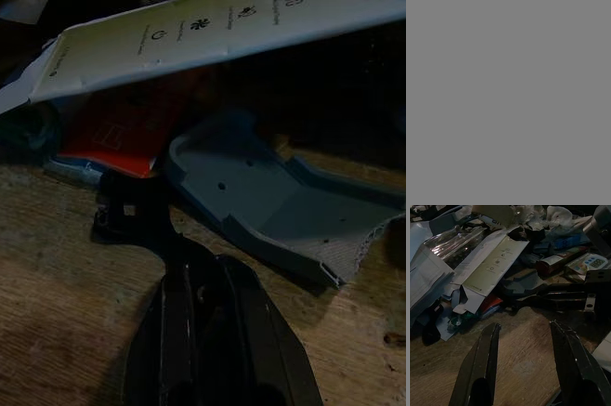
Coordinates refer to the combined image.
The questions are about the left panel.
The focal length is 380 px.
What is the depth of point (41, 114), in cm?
15.5
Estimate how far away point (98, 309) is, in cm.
11.9
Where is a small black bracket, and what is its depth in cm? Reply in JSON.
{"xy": [122, 206], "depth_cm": 14.5}
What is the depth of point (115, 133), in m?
0.164
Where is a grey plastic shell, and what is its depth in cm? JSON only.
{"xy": [288, 204], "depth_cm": 14.3}
